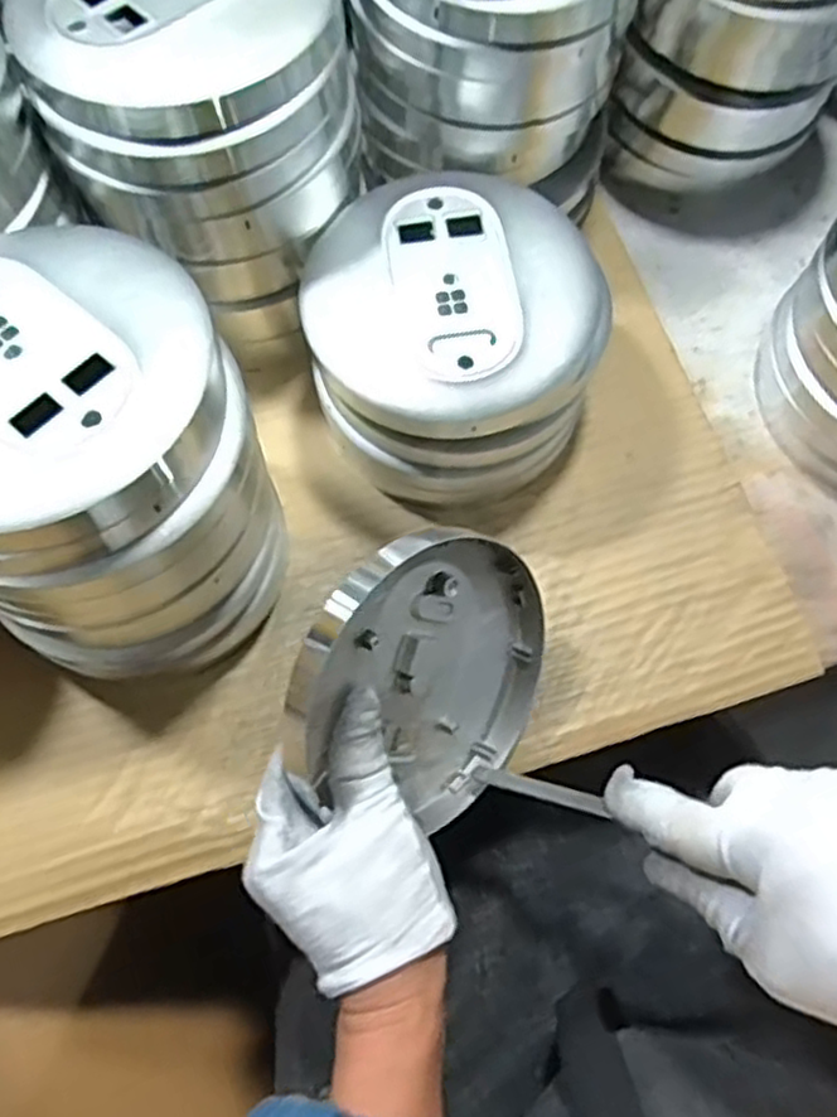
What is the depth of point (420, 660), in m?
0.361
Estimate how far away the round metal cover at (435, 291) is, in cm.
39.2
